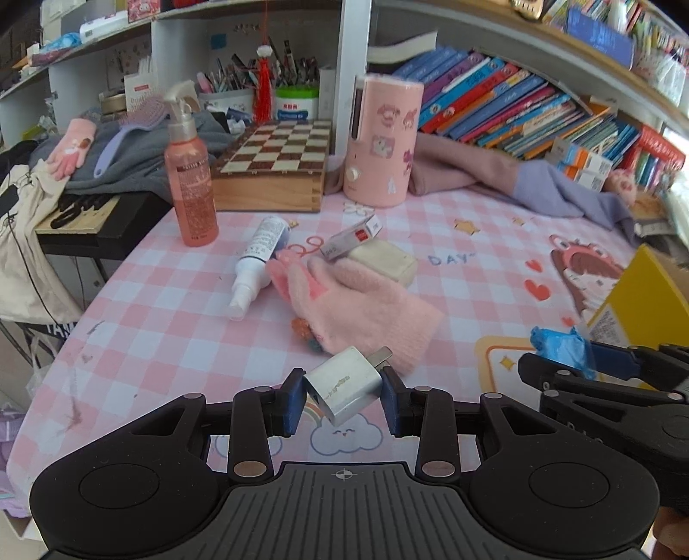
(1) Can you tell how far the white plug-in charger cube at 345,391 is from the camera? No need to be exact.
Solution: 13 centimeters
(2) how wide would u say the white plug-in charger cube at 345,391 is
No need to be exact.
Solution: 3 centimeters
